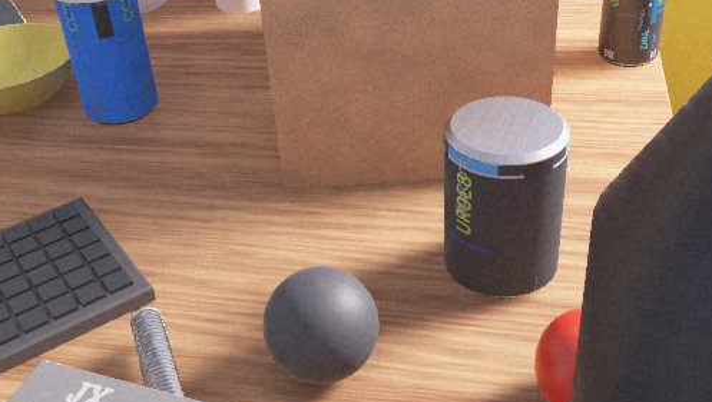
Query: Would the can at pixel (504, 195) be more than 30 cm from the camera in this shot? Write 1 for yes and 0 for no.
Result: 1
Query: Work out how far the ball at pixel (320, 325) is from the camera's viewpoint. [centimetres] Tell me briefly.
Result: That's 47.5 cm.
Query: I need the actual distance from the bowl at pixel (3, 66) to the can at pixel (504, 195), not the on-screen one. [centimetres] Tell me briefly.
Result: Best guess: 56.0 cm.
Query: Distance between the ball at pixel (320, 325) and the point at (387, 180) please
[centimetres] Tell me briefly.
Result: Around 21.9 cm.
